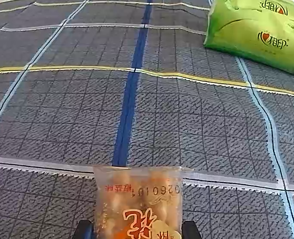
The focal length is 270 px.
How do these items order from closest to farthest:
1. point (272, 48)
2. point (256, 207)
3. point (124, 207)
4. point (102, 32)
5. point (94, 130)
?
point (124, 207) < point (256, 207) < point (94, 130) < point (272, 48) < point (102, 32)

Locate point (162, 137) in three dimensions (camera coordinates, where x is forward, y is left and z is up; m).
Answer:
(0.171, -0.010, -0.011)

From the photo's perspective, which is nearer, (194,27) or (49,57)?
(49,57)

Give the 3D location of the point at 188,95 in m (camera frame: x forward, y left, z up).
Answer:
(0.207, -0.033, 0.019)

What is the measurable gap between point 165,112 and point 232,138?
0.051m

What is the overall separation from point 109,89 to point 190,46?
0.113m

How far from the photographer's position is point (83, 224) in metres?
0.102

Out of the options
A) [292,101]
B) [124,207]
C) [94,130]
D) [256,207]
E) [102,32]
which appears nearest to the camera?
[124,207]

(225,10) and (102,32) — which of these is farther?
(102,32)

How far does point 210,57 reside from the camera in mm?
257

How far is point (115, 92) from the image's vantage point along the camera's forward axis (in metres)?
0.207

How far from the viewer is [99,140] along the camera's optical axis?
167 millimetres

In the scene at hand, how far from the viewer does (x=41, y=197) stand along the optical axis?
0.135 meters

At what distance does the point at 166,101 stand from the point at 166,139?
0.132 ft

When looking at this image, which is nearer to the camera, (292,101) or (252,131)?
(252,131)

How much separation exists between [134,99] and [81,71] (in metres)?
0.064

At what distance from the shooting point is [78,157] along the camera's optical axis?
0.516 ft

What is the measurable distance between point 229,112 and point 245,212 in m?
0.084

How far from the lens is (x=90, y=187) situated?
141 mm

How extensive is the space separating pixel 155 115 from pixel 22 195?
103 millimetres

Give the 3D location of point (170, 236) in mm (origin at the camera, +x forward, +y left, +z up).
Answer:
(100, -10, -47)

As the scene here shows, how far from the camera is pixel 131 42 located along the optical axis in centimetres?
27.6

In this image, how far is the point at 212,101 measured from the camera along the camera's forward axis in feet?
0.667
